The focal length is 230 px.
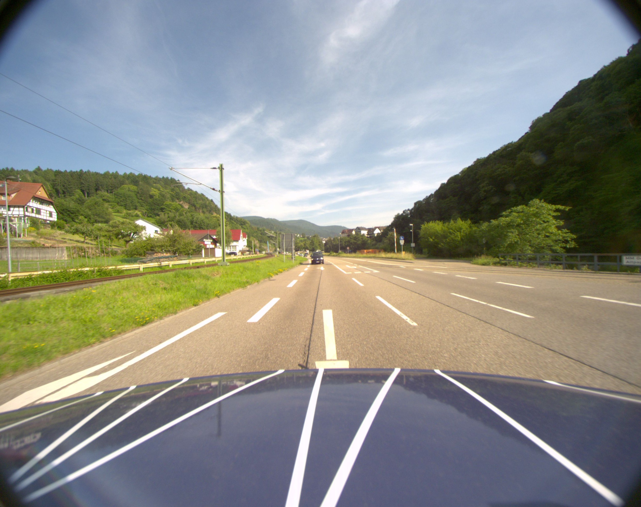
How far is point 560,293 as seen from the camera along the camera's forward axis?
7773 mm

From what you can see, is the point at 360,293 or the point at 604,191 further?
the point at 604,191

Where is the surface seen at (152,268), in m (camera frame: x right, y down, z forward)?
(-14.92, 1.10, 19.85)

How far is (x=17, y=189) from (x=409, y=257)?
8566cm

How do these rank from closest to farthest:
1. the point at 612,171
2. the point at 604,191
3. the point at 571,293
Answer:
the point at 571,293
the point at 604,191
the point at 612,171

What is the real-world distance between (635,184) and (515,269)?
84.5m

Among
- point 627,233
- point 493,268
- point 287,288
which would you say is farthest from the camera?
point 627,233

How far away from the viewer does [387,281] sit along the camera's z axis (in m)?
12.1

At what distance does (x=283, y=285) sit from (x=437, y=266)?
15.5 m

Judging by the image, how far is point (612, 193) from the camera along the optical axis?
6301 centimetres

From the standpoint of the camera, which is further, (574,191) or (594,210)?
(574,191)

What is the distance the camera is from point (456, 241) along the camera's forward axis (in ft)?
117

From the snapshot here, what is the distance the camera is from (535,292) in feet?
26.0

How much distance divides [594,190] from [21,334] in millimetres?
116584

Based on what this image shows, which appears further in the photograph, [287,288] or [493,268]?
[493,268]

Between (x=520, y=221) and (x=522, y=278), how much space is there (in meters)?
14.5

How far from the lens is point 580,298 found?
6.89 metres

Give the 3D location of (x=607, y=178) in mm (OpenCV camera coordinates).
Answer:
(81928, -22233, 64417)

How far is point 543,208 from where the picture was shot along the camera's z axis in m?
22.6

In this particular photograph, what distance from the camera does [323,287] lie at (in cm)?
1136

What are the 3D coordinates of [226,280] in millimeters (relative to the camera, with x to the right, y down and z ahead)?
(-5697, 1446, 13414)

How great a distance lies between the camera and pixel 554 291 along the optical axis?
8.23 metres

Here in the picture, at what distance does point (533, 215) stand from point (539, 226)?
349 centimetres
